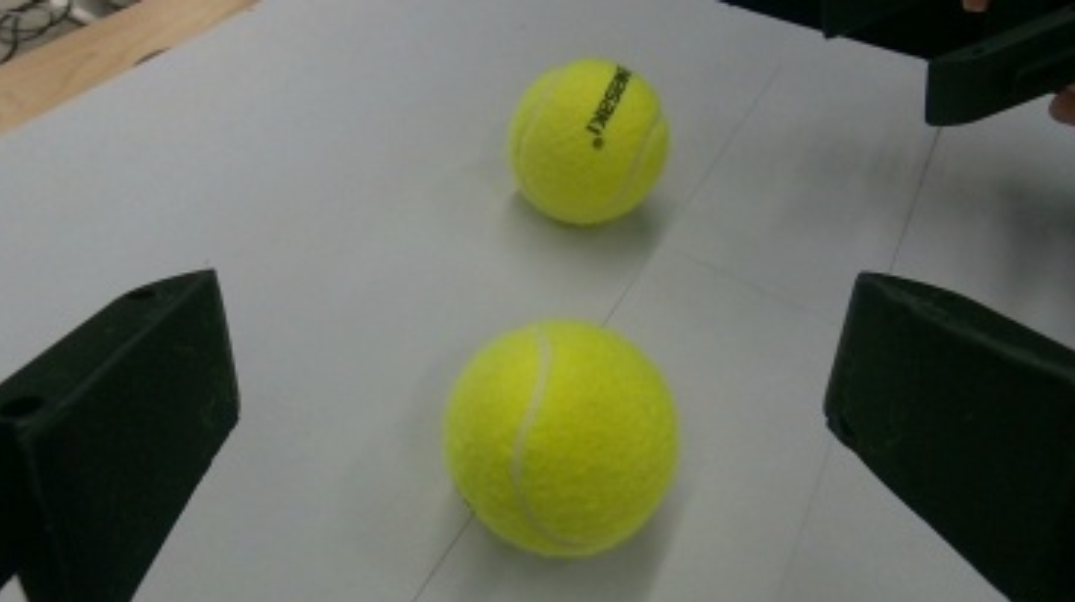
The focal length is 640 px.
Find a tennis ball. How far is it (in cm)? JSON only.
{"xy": [562, 415], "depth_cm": 15.5}
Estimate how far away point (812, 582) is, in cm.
19.5
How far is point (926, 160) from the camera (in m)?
0.332
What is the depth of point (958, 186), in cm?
32.1
